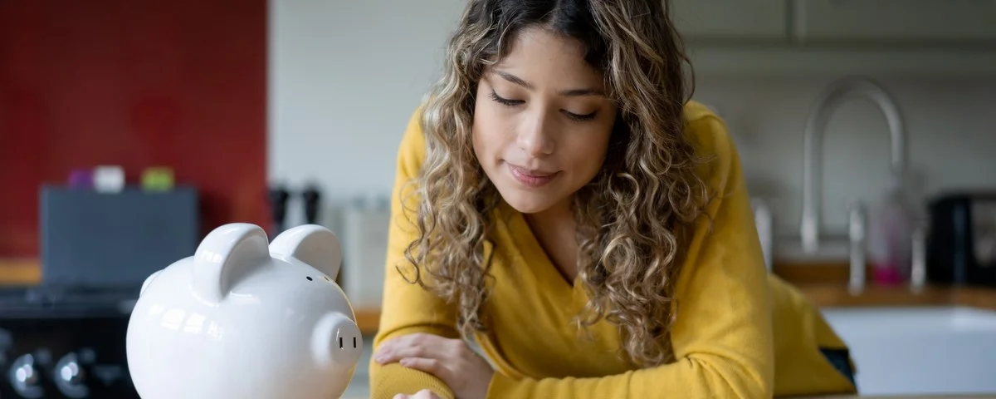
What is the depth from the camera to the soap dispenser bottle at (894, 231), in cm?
277.7
